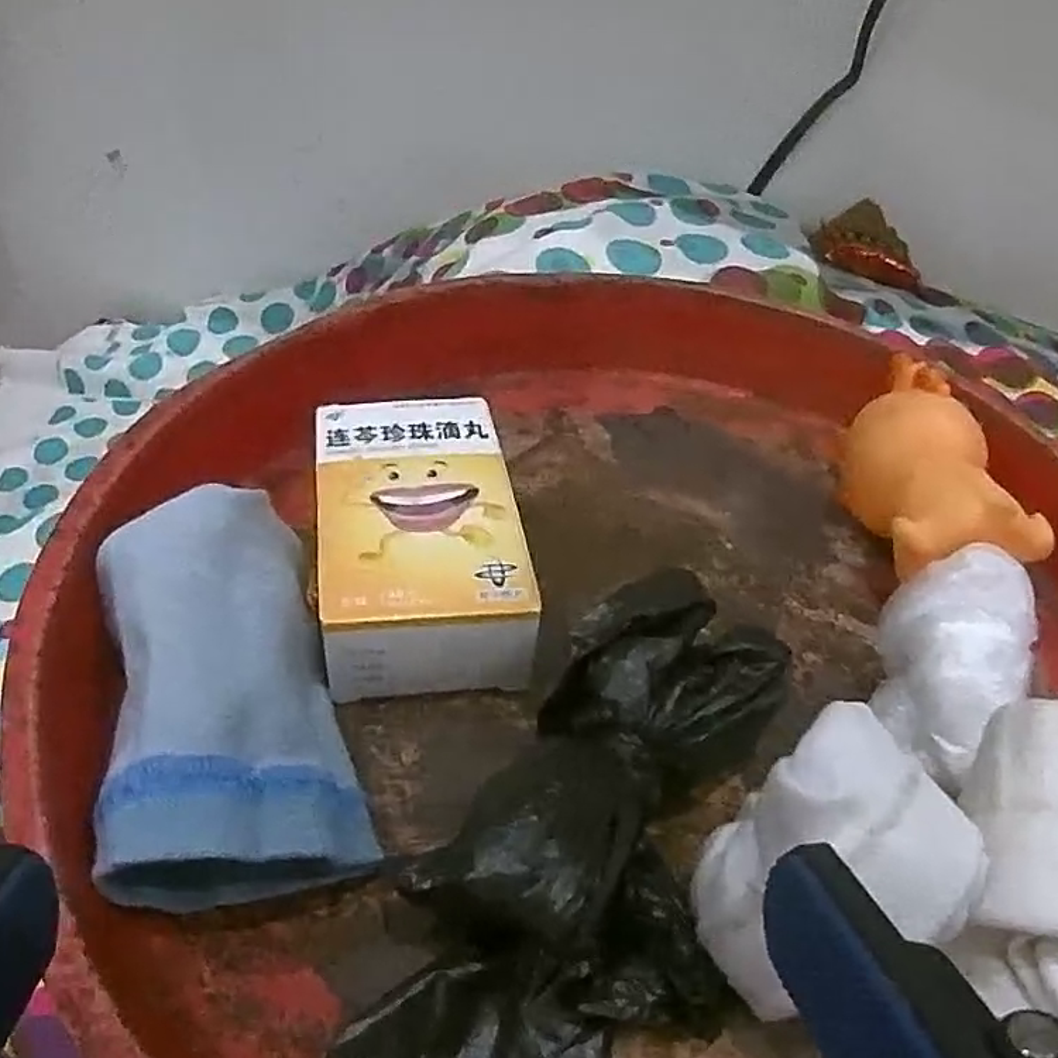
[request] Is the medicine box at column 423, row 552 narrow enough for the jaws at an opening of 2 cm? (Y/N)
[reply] N
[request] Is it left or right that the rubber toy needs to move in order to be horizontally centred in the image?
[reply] left
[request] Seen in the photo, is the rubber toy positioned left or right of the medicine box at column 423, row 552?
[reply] right
